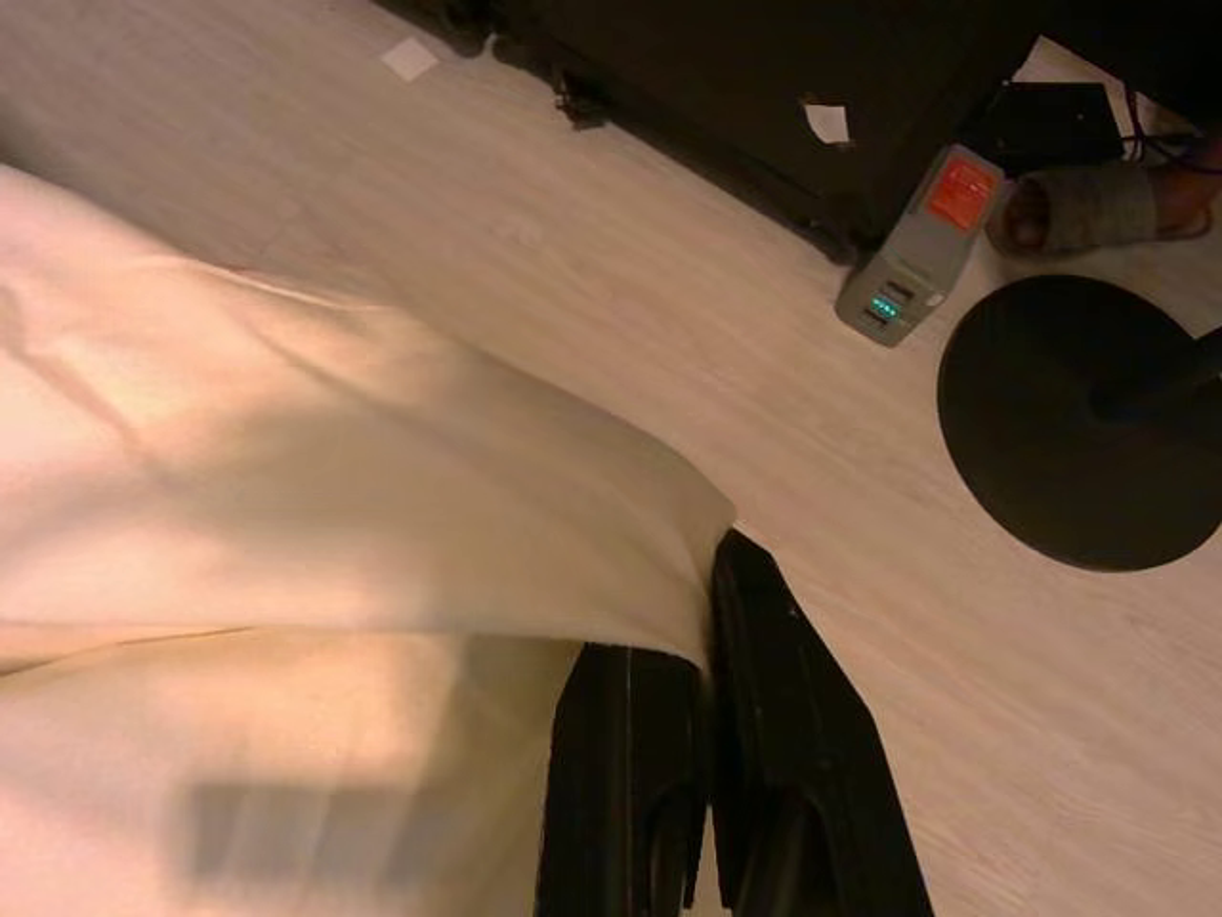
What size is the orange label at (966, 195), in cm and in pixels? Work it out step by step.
Actual size ≈ 5.1 cm
Opposite edges: (937, 180), (986, 206)
Size in the image = sqrt((986 - 937)^2 + (206 - 180)^2) = 55 px
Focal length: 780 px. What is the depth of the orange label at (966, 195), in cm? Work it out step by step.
Depth = focal length * actual size / size in the image = 780 * 5.1 / 55 = 72.3 cm
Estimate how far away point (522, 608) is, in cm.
7.5
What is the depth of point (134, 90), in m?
0.841
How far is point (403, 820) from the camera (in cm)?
10.1
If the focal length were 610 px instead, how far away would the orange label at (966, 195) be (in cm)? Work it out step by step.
Depth = focal length * actual size / size in the image = 610 * 5.1 / 55 = 56.6 cm
